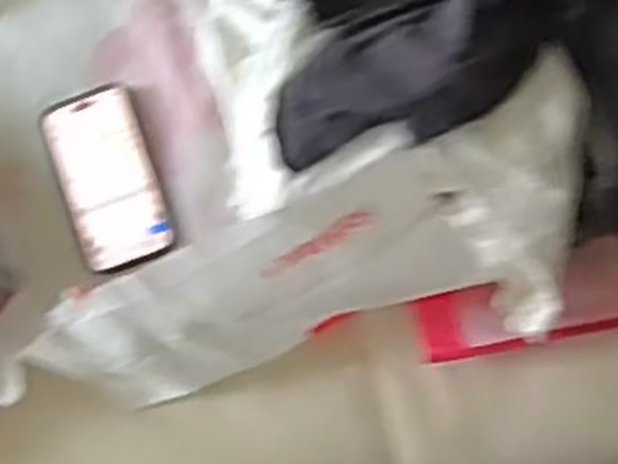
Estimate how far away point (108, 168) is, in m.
0.900
